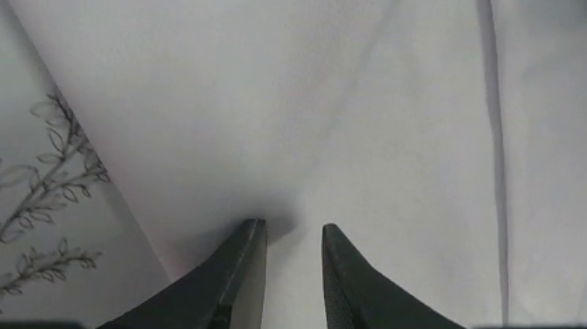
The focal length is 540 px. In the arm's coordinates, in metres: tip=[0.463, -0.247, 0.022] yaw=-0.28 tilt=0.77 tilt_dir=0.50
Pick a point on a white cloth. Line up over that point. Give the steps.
White cloth: at (276, 39)
Where the gripper would land: (276, 224)
Gap right in the image: about -0.001 m
Gap up in the image: about 0.052 m
Image right, in the arm's axes = (cos(yaw), sin(yaw)) = (cos(-0.28), sin(-0.28)) = (0.961, -0.276)
Image up, in the arm's axes = (-sin(yaw), cos(yaw)) = (0.276, 0.961)
Move = gap right * image right + gap up * image up = -0.001 * (0.961, -0.276) + 0.052 * (0.276, 0.961) = (0.013, 0.050) m
Goal = tip + move = (0.463, -0.247) + (0.013, 0.050) = (0.476, -0.197) m
Distance to move = sqrt(0.013^2 + 0.050^2) = 0.052 m
Lined up before moving (within 0.02 m)? 0.052 >= 0.02, so no
